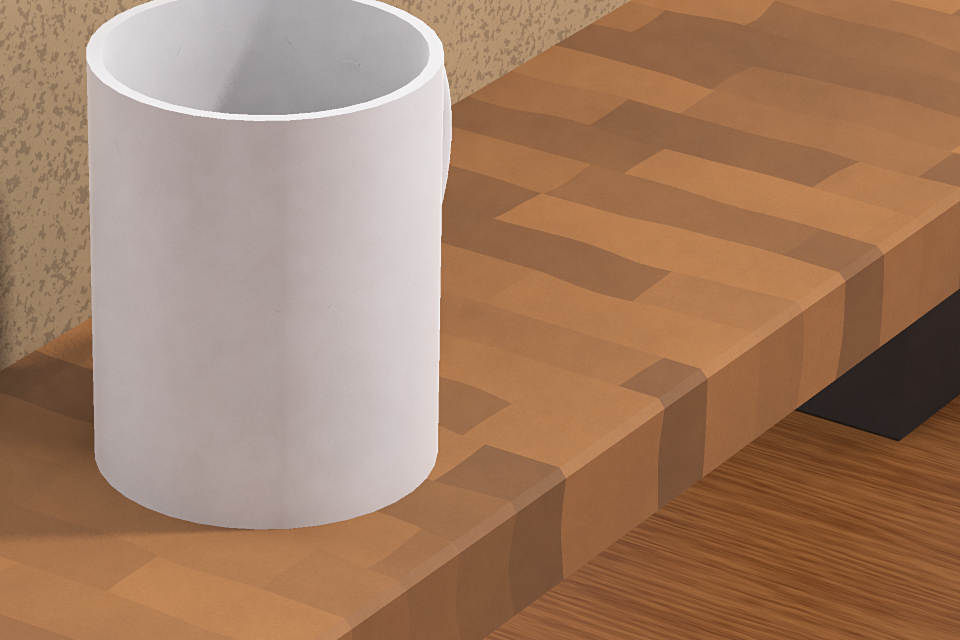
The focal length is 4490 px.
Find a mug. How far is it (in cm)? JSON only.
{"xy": [266, 256], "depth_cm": 94.7}
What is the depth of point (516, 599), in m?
0.998
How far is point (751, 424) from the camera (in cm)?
107.6
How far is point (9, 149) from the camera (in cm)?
102.4
